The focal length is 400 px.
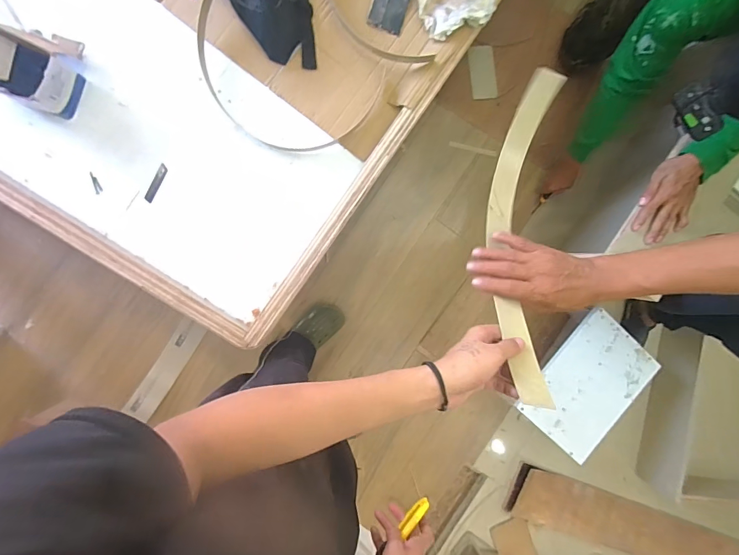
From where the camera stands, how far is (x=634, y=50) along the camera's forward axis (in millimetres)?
906

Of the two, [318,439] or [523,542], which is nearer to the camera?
[318,439]

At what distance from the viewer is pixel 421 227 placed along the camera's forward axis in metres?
1.283

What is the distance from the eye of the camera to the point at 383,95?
2.815 feet

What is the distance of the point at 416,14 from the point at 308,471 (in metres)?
0.914

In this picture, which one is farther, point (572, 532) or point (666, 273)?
point (572, 532)

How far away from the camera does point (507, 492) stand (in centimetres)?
138.1

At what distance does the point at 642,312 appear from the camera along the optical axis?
4.416 feet

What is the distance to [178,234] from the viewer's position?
84.4 cm

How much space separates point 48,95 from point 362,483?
1308 millimetres

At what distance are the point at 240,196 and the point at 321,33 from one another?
1.267 feet

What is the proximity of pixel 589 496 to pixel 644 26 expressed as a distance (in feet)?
4.644

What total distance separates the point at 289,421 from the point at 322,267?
0.953 meters

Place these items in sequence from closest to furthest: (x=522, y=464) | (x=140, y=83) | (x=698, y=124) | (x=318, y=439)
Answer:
(x=318, y=439) < (x=698, y=124) < (x=140, y=83) < (x=522, y=464)

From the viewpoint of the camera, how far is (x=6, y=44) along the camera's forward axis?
69.0cm

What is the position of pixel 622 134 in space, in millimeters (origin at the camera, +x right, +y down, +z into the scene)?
(783, -443, 1231)

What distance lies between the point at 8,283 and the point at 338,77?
3.625 ft

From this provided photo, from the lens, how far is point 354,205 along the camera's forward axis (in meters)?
0.837

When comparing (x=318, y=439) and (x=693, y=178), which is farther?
(x=693, y=178)

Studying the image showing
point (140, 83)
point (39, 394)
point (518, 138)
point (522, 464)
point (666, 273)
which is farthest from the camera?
point (522, 464)

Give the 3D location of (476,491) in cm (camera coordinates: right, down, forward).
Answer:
(37.4, 74.4, 138.8)

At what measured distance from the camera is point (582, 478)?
55.45 inches

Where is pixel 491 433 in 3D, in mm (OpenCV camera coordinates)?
(416, 531, 1355)
